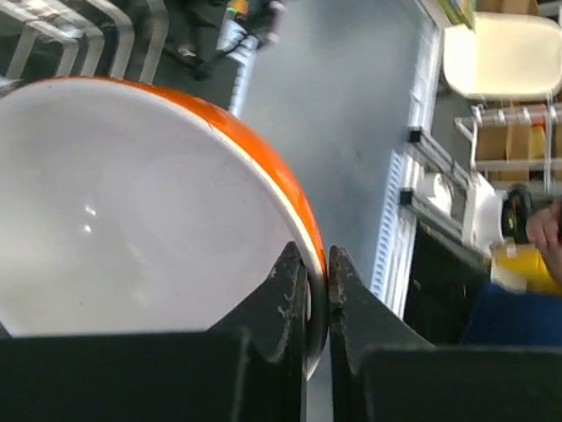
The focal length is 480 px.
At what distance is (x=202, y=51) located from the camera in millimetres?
453

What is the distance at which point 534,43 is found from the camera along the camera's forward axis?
1.84 meters

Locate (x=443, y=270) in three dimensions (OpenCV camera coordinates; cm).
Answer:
(32.9, 12.2, 94.6)

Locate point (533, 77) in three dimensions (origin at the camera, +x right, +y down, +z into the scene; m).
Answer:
(1.046, -0.553, 1.860)

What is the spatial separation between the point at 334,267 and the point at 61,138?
88 mm

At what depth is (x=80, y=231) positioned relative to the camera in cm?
16.3

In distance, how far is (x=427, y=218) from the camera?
837mm

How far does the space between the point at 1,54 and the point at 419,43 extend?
2.228ft

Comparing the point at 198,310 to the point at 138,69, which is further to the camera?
the point at 138,69

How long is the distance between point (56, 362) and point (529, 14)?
3747mm

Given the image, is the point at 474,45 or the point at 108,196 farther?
the point at 474,45

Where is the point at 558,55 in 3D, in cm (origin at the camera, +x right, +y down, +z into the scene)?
(113.2, -63.3, 180.8)

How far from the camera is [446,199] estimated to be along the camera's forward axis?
2.968ft

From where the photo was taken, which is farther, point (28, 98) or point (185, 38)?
point (185, 38)

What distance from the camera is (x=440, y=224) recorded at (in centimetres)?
86.7

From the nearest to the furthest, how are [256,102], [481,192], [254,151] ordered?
[254,151]
[256,102]
[481,192]

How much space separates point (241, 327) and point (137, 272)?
3.78 inches

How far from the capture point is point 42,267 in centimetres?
15.5

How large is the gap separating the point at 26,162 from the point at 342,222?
542mm

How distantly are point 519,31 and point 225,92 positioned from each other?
1.84 meters

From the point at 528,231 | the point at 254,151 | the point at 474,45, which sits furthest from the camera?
the point at 474,45

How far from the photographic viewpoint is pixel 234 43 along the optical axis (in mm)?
487

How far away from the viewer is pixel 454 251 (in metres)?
0.98
